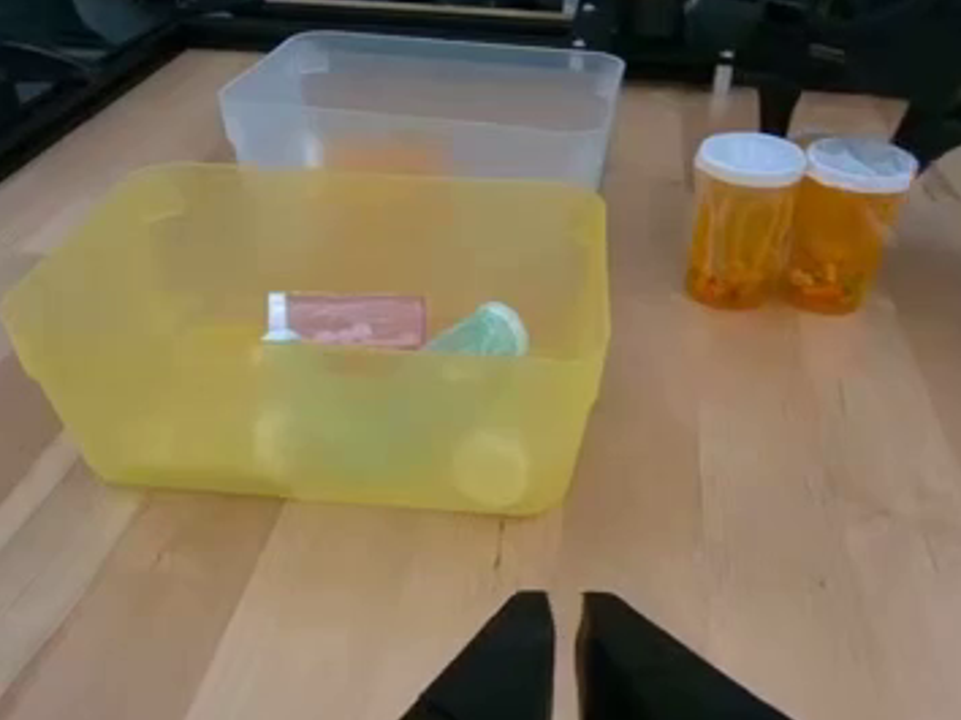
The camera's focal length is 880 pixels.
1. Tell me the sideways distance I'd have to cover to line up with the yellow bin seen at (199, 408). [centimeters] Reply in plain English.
The side offset from the fingertips to the yellow bin seen at (199, 408) works out to 10.1 cm to the left.
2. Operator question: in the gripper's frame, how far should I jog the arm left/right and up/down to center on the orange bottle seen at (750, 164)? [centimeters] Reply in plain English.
In the gripper's own frame, pointing the fingers straight at the orange bottle seen at (750, 164) calls for a shift of 10.3 cm to the right and 5.6 cm up.
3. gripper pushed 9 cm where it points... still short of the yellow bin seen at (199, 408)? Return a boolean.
true
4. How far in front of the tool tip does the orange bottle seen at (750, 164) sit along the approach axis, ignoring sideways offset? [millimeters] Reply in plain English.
In the pointing direction, the distance still to close between the jaws and the orange bottle seen at (750, 164) is 303 mm.
